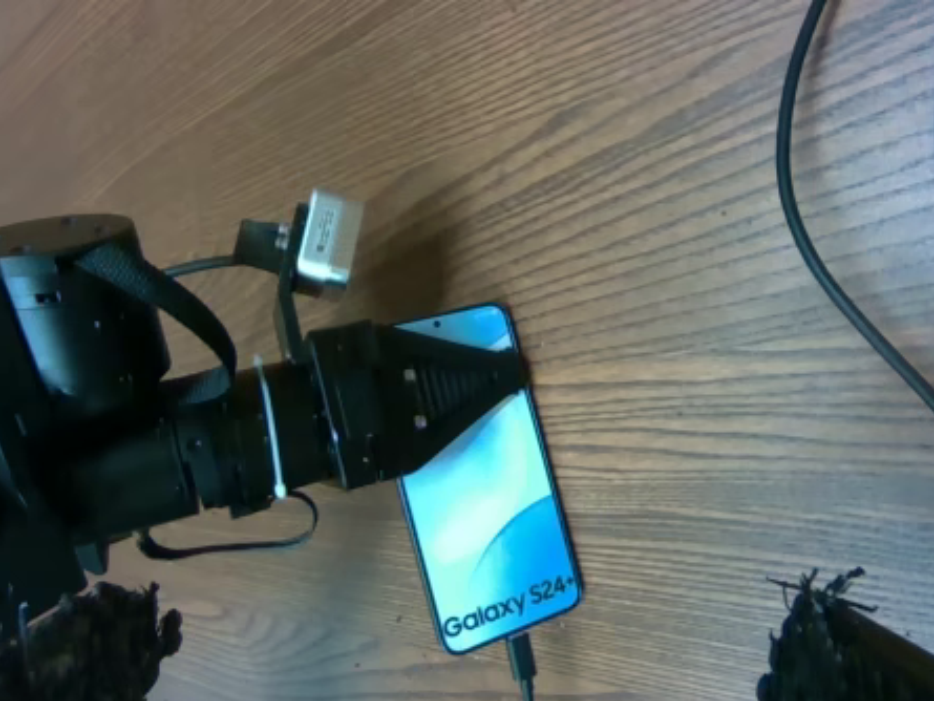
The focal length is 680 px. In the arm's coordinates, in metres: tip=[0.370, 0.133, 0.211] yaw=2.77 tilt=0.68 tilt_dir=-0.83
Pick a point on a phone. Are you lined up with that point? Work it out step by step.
Phone: at (487, 523)
Where the gripper would land if it went straight down: (802, 396)
Gap right in the image ≈ -0.131 m
Gap up in the image ≈ -0.074 m
Image right, in the arm's axes = (cos(yaw), sin(yaw)) = (cos(2.77), sin(2.77)) = (-0.932, 0.363)
Image up, in the arm's axes = (-sin(yaw), cos(yaw)) = (-0.363, -0.932)
Move = gap right * image right + gap up * image up = -0.131 * (-0.932, 0.363) + (-0.074) * (-0.363, -0.932) = (0.149, 0.021) m
Goal = tip + move = (0.370, 0.133) + (0.149, 0.021) = (0.519, 0.154) m
Distance to move = sqrt(0.149^2 + 0.021^2) = 0.150 m
Lined up (within 0.02 m)? 0.150 >= 0.02, so no
